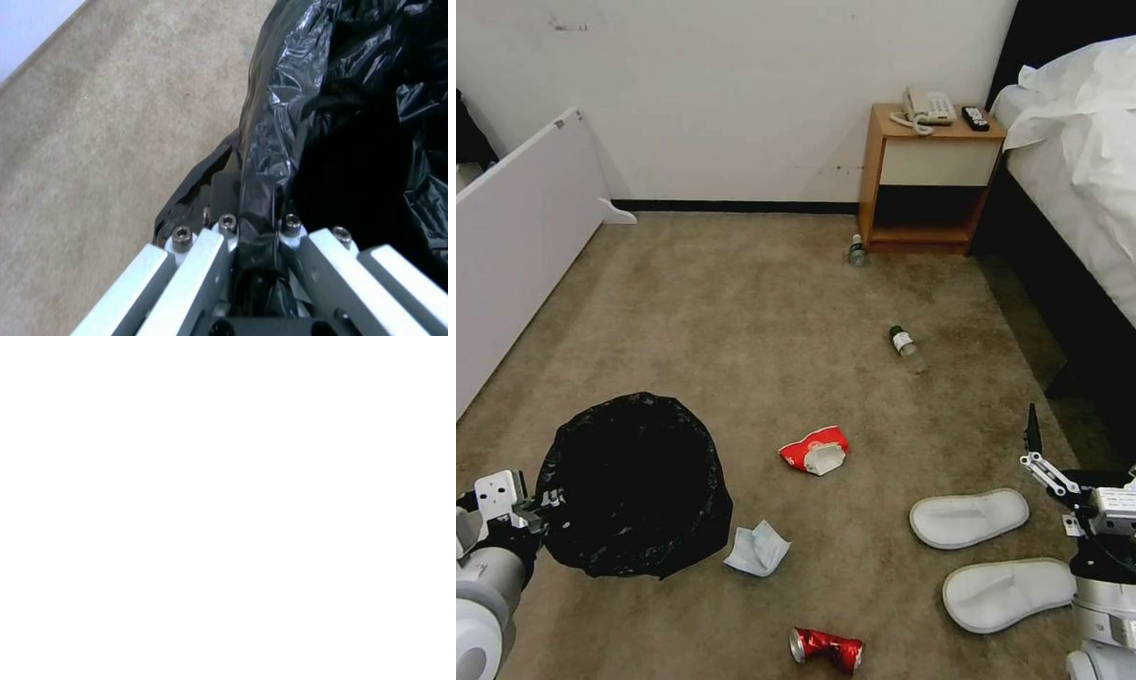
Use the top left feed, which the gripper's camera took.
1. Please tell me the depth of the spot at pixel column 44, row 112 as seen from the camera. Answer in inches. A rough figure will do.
approximately 20 inches
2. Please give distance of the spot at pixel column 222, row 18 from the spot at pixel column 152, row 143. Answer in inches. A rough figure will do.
approximately 16 inches
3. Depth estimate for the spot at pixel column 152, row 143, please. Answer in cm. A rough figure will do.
approximately 51 centimeters
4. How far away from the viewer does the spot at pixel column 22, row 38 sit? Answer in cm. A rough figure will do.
approximately 50 centimeters
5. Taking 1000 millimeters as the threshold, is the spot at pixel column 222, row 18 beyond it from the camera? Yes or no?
no
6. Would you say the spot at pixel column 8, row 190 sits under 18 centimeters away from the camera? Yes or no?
no
